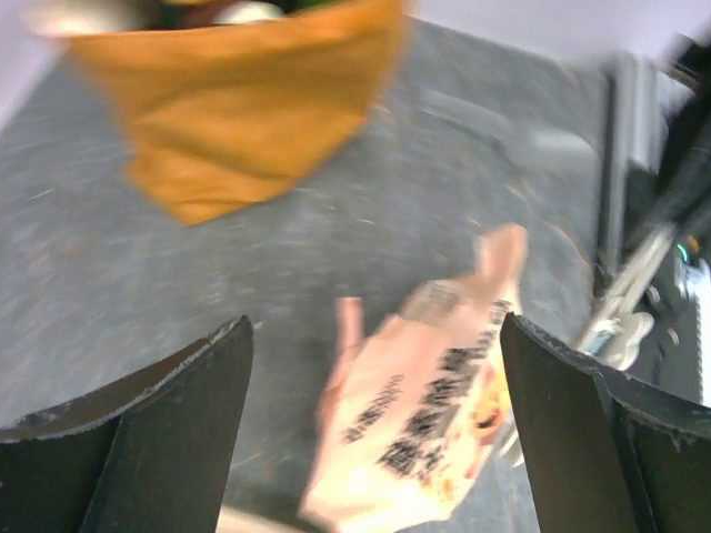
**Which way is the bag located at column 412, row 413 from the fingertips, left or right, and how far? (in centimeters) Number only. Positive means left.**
-2.2

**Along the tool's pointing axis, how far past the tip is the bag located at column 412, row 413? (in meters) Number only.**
0.052

